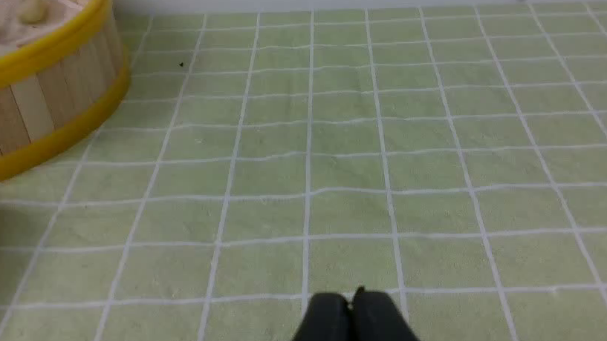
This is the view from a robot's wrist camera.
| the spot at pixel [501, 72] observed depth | 49 centimetres. |
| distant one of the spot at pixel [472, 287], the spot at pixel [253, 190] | The spot at pixel [253, 190]. |
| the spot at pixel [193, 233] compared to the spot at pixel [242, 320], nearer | The spot at pixel [242, 320]. |
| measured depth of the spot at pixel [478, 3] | 59 centimetres. |
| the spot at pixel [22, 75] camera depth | 40 centimetres. |
